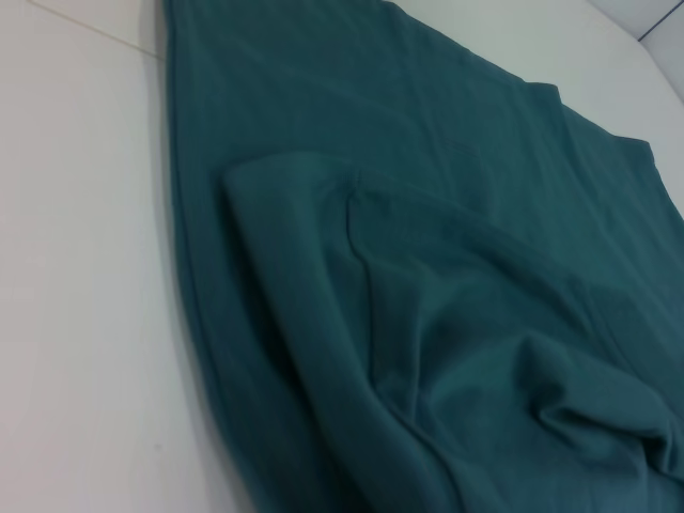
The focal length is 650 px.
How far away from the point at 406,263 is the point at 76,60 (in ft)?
0.559

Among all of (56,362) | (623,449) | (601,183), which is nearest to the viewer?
(56,362)

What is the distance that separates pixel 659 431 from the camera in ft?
1.175

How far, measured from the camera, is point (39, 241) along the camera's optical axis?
0.210m

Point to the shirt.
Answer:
(428,268)

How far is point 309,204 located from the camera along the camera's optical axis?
299 millimetres

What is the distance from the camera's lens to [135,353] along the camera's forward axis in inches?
8.16

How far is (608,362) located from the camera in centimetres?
37.9

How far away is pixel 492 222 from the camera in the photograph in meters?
0.397

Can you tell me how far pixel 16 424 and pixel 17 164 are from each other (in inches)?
3.61

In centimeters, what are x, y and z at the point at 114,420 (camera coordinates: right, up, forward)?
(-6.4, -4.6, 19.1)

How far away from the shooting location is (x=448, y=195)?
1.263 ft

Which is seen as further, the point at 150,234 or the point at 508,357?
the point at 508,357

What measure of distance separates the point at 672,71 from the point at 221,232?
0.984 metres

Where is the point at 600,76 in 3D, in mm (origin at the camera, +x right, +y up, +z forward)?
(311, 218, 773)

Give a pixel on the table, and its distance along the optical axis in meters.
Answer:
(87, 268), 0.214 meters

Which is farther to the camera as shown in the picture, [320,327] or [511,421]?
[511,421]

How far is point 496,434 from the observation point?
0.286m

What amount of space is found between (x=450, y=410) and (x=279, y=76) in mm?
194
